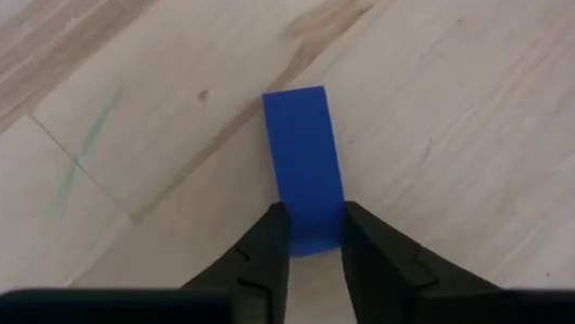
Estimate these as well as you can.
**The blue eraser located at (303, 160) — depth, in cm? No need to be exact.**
9

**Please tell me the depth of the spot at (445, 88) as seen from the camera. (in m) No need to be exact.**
0.10

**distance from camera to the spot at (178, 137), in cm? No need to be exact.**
9

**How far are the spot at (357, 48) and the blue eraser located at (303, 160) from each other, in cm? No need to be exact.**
4

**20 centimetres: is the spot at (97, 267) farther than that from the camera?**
No

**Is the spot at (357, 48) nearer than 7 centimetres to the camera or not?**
No

